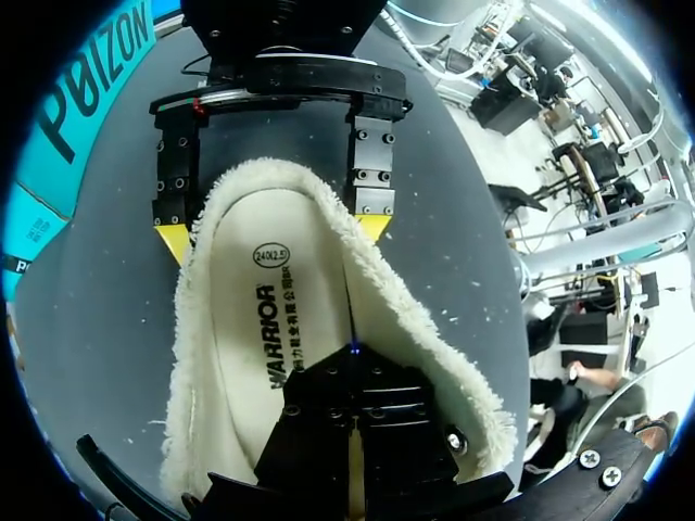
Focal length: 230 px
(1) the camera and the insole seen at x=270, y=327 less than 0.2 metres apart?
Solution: yes
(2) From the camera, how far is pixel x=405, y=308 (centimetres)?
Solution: 8.2 centimetres
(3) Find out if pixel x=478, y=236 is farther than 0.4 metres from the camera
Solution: no
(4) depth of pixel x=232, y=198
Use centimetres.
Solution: 9.5 centimetres
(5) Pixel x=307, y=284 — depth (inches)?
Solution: 4.2 inches
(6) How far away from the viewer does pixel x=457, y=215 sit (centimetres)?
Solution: 18.3 centimetres
